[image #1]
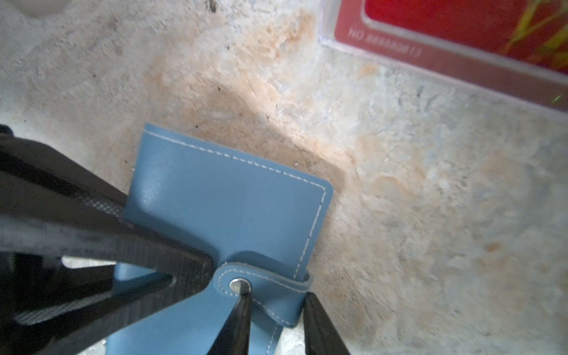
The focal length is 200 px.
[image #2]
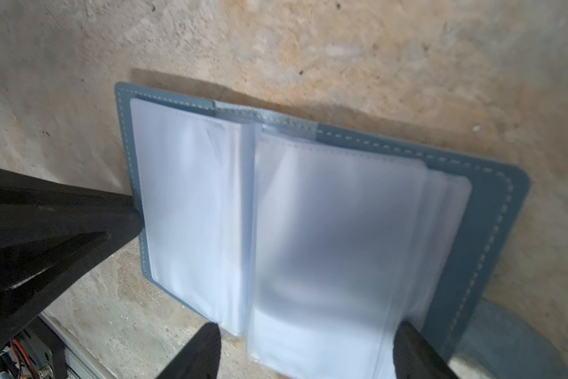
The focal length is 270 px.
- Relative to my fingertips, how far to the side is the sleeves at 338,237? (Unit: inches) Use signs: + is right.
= +0.5
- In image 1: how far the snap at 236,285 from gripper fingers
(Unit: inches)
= 0.8
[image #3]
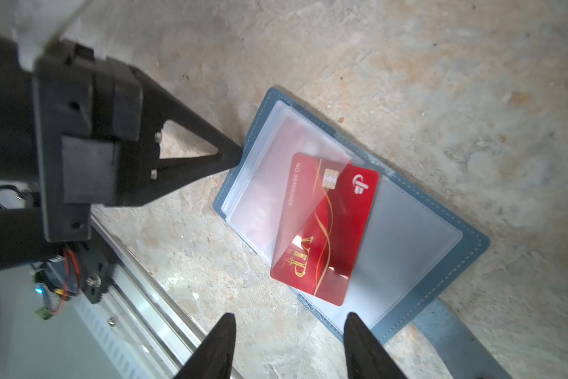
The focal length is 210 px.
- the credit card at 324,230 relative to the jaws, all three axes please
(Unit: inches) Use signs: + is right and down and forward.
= (+1.1, -0.4, +2.2)
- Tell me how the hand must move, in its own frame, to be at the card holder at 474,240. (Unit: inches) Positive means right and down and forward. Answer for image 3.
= (+4.0, -0.8, +1.2)
